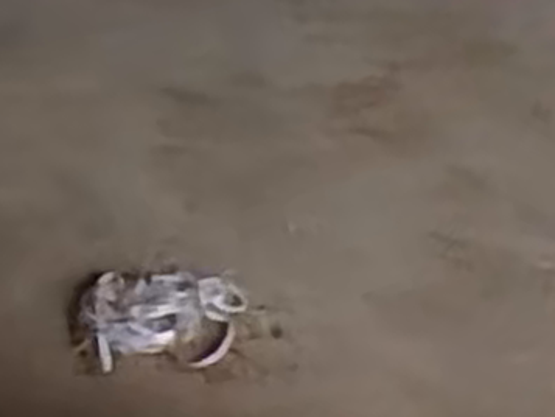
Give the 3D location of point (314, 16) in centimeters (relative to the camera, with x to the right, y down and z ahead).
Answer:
(4.0, -20.1, 127.4)

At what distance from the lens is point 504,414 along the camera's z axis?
0.947 metres

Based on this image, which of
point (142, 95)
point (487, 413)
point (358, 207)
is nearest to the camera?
point (487, 413)

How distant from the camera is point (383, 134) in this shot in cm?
116.0

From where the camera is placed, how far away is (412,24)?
4.167 ft

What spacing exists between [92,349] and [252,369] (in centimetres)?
12.8

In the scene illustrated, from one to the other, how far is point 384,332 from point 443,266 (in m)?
0.084

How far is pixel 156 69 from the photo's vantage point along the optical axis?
4.132 feet

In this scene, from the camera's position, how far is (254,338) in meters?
0.991

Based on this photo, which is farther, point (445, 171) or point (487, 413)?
point (445, 171)

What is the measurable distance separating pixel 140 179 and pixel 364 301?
0.248 meters

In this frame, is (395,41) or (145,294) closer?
(145,294)

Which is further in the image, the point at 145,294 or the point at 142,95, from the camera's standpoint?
the point at 142,95

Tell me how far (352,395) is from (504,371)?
0.417 feet

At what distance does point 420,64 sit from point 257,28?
17.3 centimetres

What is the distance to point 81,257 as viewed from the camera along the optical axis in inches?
41.97

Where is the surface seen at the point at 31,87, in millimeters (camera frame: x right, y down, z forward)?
(-231, -114, 1180)

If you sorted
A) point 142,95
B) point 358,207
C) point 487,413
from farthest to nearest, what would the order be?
1. point 142,95
2. point 358,207
3. point 487,413

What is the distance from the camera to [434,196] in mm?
1106

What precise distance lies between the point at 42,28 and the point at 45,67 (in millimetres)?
40

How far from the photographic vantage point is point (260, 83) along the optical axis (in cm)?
120.7

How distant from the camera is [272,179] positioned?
113.3 cm

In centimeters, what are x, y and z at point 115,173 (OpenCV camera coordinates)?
(-14.7, -3.2, 113.2)
